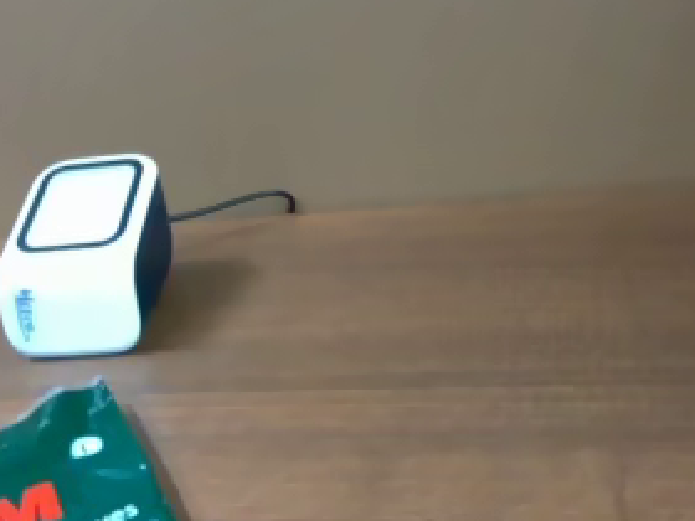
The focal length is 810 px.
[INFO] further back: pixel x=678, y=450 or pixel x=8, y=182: Pixel x=8, y=182.
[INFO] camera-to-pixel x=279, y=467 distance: 38.4 cm.
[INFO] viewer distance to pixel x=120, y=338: 48.2 cm.
